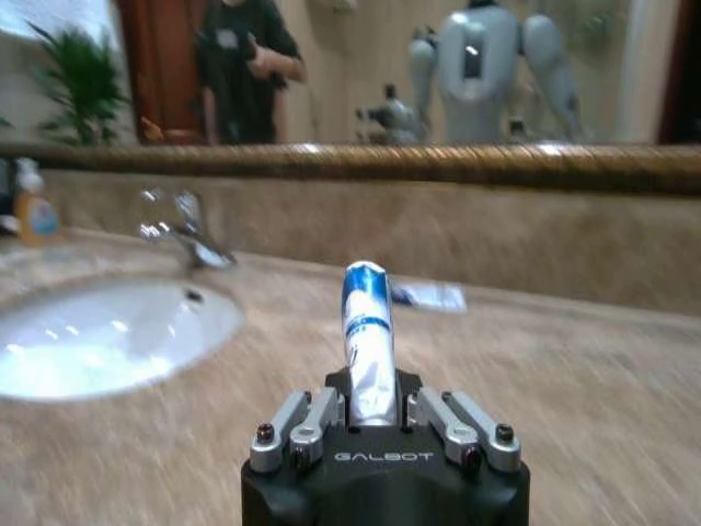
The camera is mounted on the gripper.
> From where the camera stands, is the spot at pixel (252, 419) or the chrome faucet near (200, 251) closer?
Of the spot at pixel (252, 419) and the chrome faucet near (200, 251), the camera is closer to the spot at pixel (252, 419).
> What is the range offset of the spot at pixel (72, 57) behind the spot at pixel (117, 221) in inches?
Along the optical axis, the spot at pixel (72, 57) is offset behind the spot at pixel (117, 221) by 9.1 inches.
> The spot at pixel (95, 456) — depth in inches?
The distance between the lens and the spot at pixel (95, 456) is 12.4 inches.
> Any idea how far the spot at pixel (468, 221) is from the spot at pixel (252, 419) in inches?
The distance of the spot at pixel (468, 221) from the spot at pixel (252, 419) is about 15.9 inches.
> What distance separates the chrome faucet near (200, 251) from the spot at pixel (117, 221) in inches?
The straight-line distance between the chrome faucet near (200, 251) and the spot at pixel (117, 221) is 18.3 inches.
